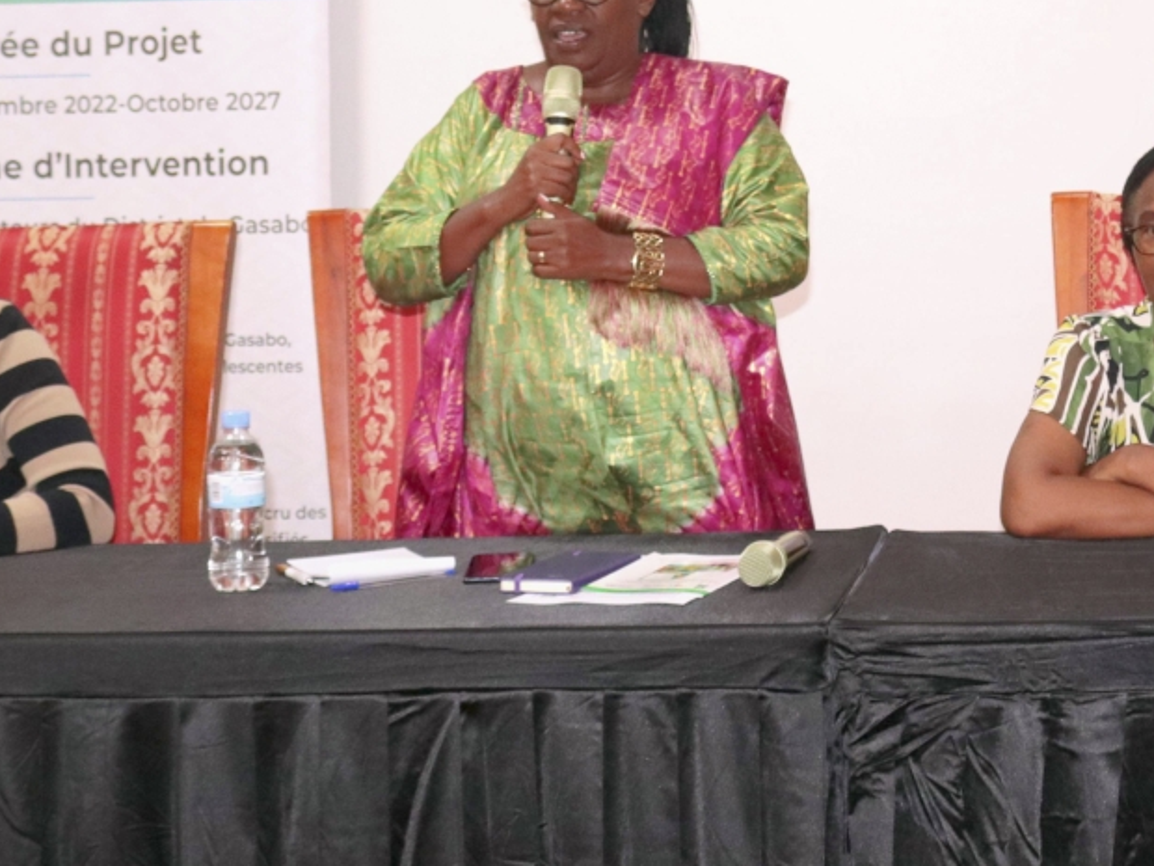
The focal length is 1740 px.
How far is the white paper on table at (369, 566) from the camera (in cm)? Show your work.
Opposite edges: (285, 575), (454, 557)
Physical size ≈ 19.8 cm
Size in the image = sqrt((454 - 285)^2 + (575 - 557)^2) = 170 px
Distance from the camera = focal length * physical size / size in the image = 1740 * 19.8 / 170 = 202.7 cm
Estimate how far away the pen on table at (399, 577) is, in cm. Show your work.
Opposite edges: (327, 588), (455, 569)
Physical size ≈ 14.6 cm
Size in the image = sqrt((455 - 327)^2 + (588 - 569)^2) = 129 px
Distance from the camera = focal length * physical size / size in the image = 1740 * 14.6 / 129 = 196.9 cm
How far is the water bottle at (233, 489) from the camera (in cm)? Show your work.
Opposite edges: (236, 410), (238, 592)
Physical size ≈ 21.8 cm
Size in the image = sqrt((238 - 236)^2 + (592 - 410)^2) = 182 px
Distance from the camera = focal length * physical size / size in the image = 1740 * 21.8 / 182 = 208.4 cm
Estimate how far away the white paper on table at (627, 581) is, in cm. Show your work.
Opposite edges: (511, 603), (738, 556)
Physical size ≈ 24.6 cm
Size in the image = sqrt((738 - 511)^2 + (603 - 556)^2) = 232 px
Distance from the camera = focal length * physical size / size in the image = 1740 * 24.6 / 232 = 184.5 cm
